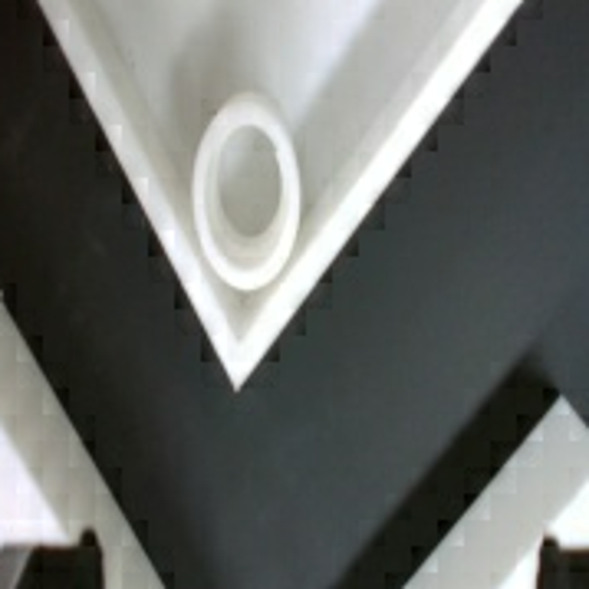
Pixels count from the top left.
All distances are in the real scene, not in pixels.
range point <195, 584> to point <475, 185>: 5.4 inches
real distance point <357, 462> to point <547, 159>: 3.7 inches
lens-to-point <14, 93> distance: 6.8 inches
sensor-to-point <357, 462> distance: 8.0 inches
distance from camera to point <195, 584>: 8.1 inches
